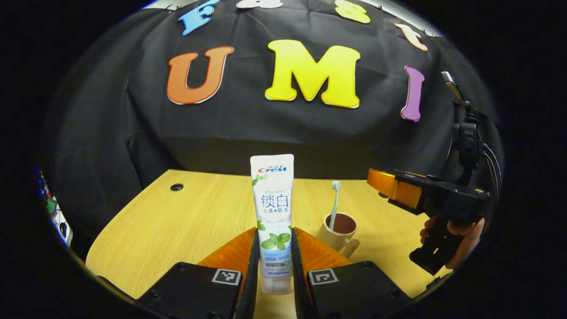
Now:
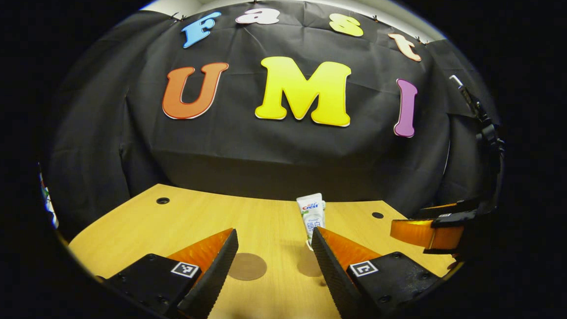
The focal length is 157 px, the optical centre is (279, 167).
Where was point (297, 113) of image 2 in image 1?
[307, 94]
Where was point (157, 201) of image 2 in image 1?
[171, 188]
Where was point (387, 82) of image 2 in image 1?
[395, 68]
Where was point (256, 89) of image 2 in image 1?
[265, 71]
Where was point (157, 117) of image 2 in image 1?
[162, 103]
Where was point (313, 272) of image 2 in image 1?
hidden
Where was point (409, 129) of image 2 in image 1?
[415, 113]
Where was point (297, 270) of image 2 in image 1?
hidden
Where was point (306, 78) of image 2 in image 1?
[316, 61]
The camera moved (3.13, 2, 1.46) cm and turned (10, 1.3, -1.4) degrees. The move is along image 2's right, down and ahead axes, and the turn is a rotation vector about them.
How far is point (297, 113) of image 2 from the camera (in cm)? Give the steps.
In image 1: (307, 94)
Lens distortion: too large to triangulate
Depth by eye ≈ 53.5 cm
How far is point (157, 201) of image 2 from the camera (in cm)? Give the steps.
In image 1: (171, 188)
Lens distortion: too large to triangulate
Depth by eye ≈ 44.4 cm
